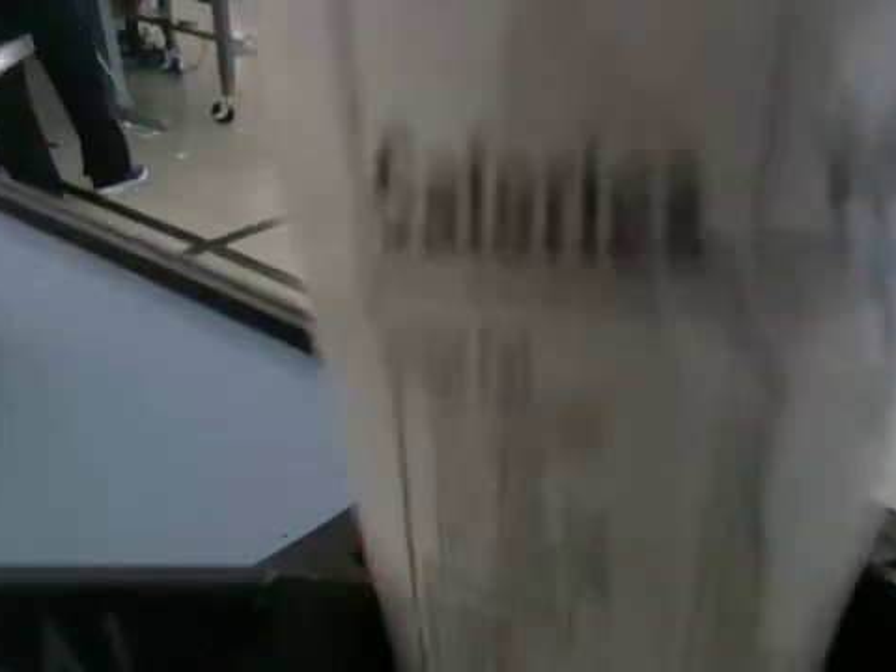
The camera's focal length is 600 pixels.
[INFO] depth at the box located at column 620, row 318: 4 centimetres.
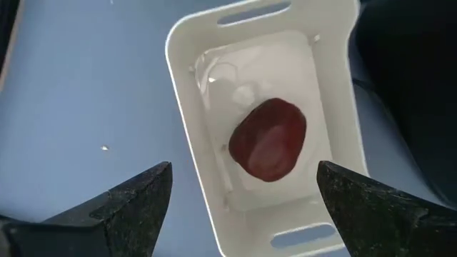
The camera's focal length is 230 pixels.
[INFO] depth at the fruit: 19 centimetres.
